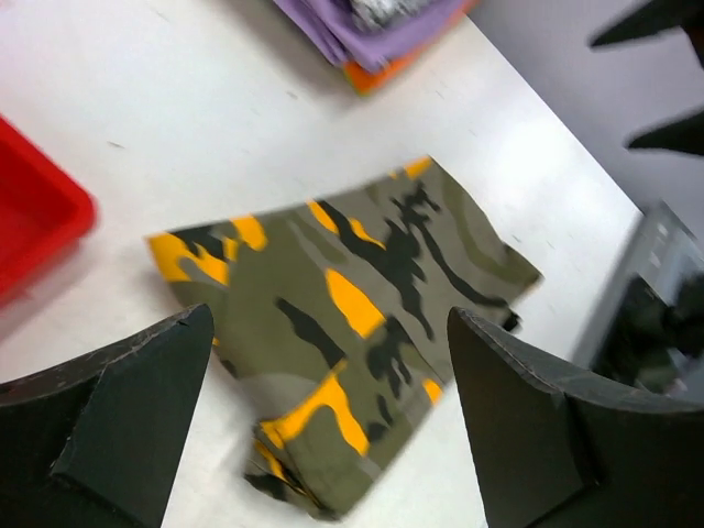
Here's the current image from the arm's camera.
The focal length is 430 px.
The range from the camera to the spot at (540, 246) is 60.6 centimetres.
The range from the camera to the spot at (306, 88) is 52.4 centimetres.
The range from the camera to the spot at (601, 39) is 31.7 centimetres.
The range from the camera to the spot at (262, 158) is 47.0 centimetres.
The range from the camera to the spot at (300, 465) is 33.2 centimetres.
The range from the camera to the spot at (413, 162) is 55.7 centimetres.
